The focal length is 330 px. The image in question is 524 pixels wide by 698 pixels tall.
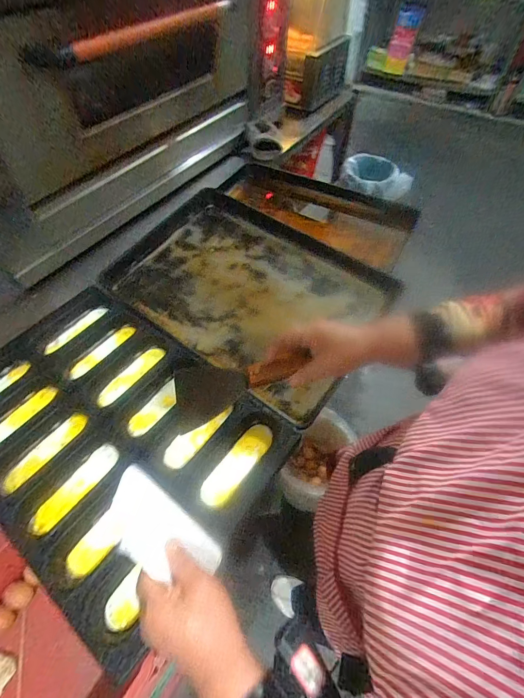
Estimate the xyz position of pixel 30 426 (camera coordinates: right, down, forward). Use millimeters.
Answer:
(-439, 147, 620)

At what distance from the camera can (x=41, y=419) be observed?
62.7 cm

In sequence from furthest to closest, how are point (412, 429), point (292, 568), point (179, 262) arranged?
1. point (292, 568)
2. point (179, 262)
3. point (412, 429)

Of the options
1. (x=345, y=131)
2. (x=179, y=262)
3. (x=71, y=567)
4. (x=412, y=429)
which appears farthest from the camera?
(x=345, y=131)

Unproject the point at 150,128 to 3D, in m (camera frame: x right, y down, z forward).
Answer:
(-0.357, -0.709, 1.046)

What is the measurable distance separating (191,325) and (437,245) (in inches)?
23.42

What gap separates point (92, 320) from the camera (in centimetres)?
75.2

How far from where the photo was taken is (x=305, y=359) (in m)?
0.424

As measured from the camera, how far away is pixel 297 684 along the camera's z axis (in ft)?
0.896

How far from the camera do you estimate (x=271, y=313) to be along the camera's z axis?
765 millimetres

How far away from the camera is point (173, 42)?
888 millimetres

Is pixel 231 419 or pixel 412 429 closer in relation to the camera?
pixel 412 429

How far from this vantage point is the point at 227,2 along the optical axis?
754 millimetres

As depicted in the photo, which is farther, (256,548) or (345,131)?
(345,131)

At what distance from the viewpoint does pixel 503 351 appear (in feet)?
1.161

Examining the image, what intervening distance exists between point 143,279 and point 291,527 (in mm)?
971

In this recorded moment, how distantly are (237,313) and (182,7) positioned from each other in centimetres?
74.3

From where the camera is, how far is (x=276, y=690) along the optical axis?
265mm

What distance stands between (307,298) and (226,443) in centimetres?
38.2

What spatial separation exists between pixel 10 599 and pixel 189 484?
412mm

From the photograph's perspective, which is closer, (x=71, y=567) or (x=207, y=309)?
(x=71, y=567)

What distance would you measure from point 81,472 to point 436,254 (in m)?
0.864

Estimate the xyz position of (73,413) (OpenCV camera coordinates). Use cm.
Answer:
(-36.1, 12.4, 62.7)
